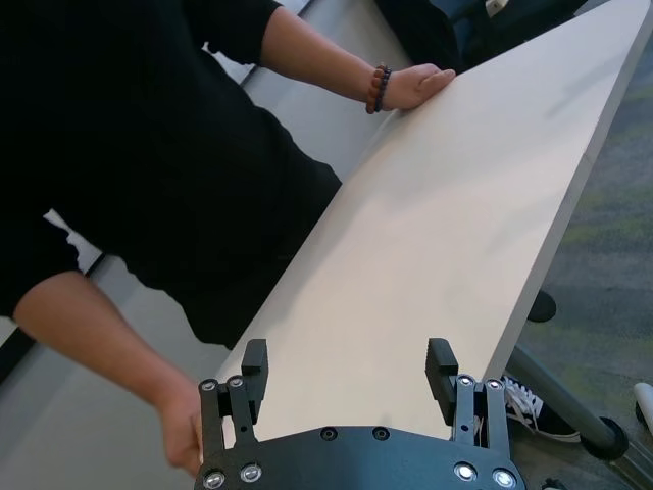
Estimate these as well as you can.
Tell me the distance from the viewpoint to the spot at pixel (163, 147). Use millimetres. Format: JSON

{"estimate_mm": 518}

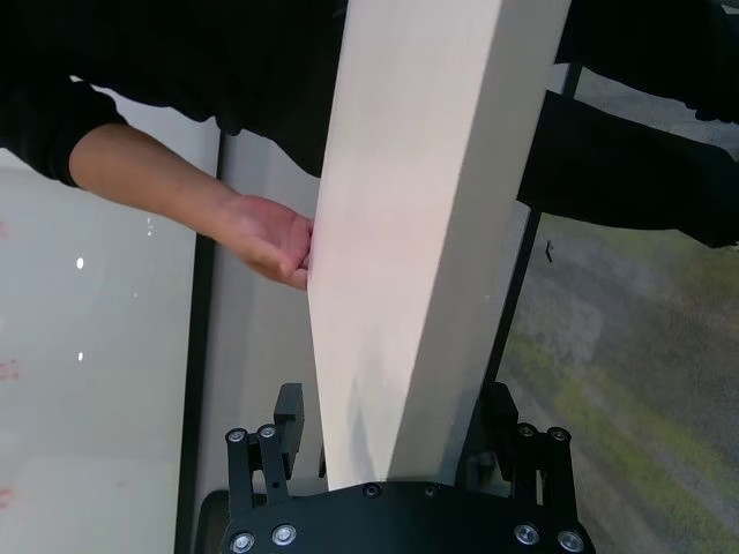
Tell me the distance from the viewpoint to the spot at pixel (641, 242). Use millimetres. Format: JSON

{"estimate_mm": 1052}

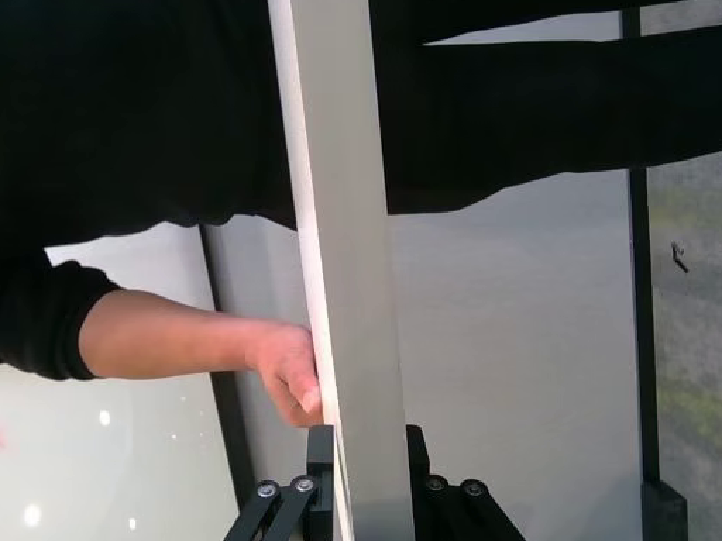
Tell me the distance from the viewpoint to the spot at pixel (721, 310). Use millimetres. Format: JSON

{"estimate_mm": 1123}

